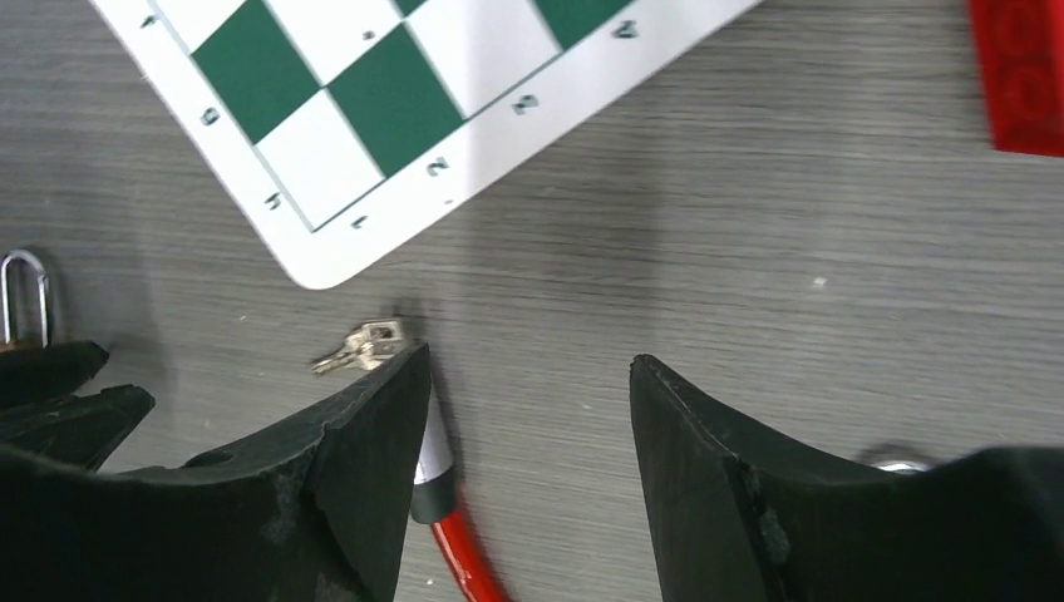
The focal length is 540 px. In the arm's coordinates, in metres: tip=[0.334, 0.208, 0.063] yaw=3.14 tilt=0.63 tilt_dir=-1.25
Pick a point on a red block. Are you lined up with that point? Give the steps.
Red block: at (1019, 75)
Spot straight below the gripper: (558, 311)
Offset right in the image ≈ 0.120 m
Offset up in the image ≈ 0.075 m
Image right, in the arm's axes = (cos(yaw), sin(yaw)) = (cos(3.14), sin(3.14)) = (-1.000, 0.002)
Image up, in the arm's axes = (-sin(yaw), cos(yaw)) = (-0.002, -1.000)
Move = offset right × image right + offset up × image up = 0.120 × (-1.000, 0.002) + 0.075 × (-0.002, -1.000) = (-0.120, -0.075) m
New position = tip + move = (0.334, 0.208) + (-0.120, -0.075) = (0.214, 0.133) m
Distance to move = √((-0.120)² + (-0.075)²) = 0.142 m
Lined up (within 0.02 m)? 0.142 ≥ 0.02, so no
